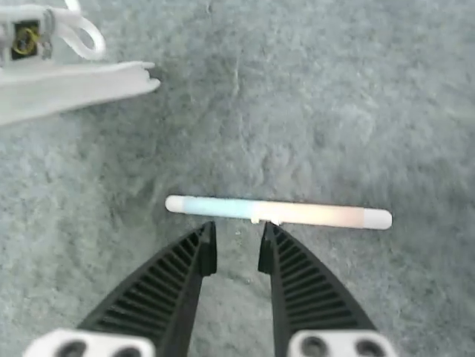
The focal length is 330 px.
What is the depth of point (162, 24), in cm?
28.4
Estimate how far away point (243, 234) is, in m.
0.221
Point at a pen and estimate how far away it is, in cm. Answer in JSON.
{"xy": [278, 212], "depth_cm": 20.9}
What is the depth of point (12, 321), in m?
0.259
